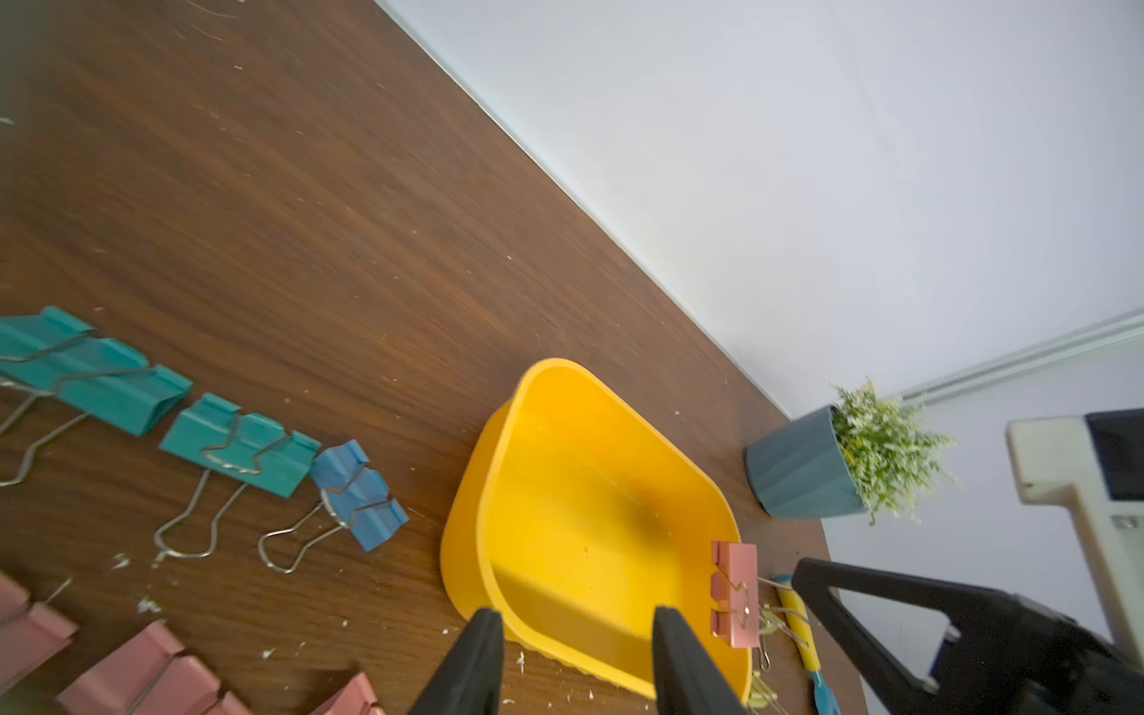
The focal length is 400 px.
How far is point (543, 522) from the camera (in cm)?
29.1
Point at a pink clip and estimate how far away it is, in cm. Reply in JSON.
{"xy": [736, 557], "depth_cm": 22.9}
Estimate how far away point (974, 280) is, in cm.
56.2
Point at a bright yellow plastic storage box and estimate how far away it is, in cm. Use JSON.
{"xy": [590, 517], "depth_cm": 32.7}
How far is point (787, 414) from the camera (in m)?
0.808
